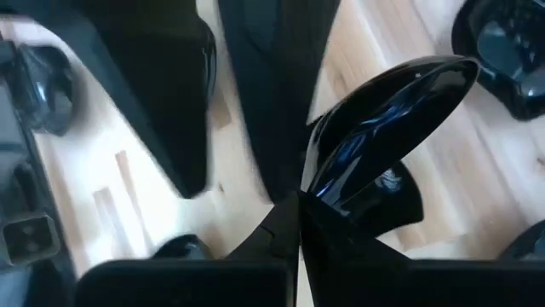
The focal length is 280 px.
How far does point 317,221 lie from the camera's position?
79 millimetres

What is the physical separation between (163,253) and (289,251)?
0.198m

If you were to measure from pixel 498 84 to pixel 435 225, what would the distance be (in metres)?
0.098

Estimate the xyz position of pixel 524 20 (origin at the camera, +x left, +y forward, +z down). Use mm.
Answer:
(-142, 156, -77)

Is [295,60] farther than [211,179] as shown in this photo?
No

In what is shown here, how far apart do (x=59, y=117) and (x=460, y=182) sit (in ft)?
1.145

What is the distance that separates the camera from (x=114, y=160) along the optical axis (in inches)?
10.78

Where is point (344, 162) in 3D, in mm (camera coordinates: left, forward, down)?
(-25, 100, 2)

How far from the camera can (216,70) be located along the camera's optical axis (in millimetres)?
239

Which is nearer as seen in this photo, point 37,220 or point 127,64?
point 127,64

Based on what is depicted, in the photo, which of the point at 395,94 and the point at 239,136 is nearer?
the point at 395,94

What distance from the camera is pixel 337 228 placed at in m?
0.073

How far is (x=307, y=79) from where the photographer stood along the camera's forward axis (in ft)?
0.225

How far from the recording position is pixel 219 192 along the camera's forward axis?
24.2 centimetres

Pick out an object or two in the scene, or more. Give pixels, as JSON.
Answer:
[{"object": "glossy black plate", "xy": [388, 127]}]

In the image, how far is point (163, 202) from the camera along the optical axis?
25.8cm

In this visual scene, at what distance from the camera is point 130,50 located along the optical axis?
74 mm

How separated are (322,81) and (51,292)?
35.6 cm
